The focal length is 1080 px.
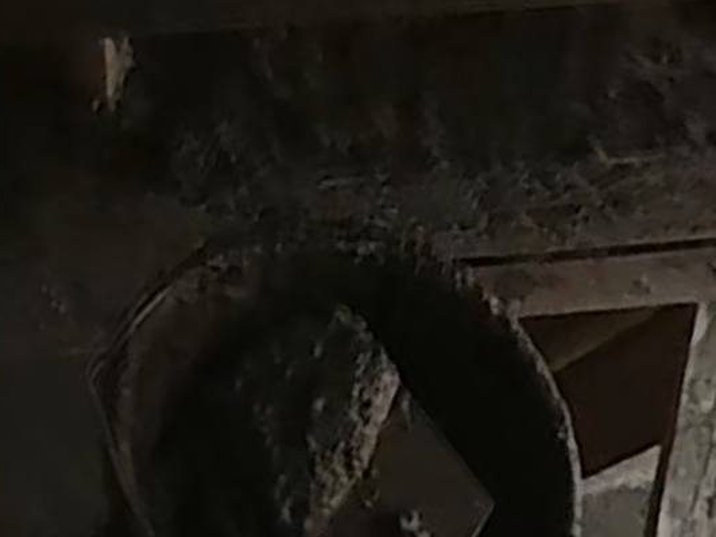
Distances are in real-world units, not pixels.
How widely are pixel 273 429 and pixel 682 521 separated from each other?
98.3cm

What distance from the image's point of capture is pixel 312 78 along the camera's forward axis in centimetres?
77.4

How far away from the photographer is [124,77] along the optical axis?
2.394 ft

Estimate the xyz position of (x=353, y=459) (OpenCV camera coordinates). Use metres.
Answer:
(-0.003, 0.092, 0.528)

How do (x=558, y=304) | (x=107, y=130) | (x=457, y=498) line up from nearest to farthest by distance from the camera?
(x=457, y=498), (x=107, y=130), (x=558, y=304)

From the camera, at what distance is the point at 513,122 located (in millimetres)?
782

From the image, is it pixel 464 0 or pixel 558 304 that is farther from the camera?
pixel 558 304

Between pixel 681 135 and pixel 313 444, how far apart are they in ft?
1.34

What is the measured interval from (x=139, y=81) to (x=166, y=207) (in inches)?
3.63

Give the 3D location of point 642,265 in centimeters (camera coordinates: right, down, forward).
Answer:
(32.7, -0.5, 129.8)

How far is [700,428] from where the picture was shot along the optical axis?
1.43 meters

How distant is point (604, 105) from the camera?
0.80 m

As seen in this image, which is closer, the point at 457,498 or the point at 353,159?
the point at 457,498

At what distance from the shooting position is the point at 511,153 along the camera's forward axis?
775 millimetres

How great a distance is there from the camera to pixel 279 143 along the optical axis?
76.0 cm

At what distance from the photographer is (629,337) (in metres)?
2.32

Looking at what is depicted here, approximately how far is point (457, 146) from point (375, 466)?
299 millimetres

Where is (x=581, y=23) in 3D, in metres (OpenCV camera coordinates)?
(0.165, -0.183, 0.819)

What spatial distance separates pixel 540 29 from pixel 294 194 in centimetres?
22.4

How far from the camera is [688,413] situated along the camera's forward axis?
4.707 ft

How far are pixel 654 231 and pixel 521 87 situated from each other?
0.22 metres

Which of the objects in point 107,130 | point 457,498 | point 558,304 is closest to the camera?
point 457,498
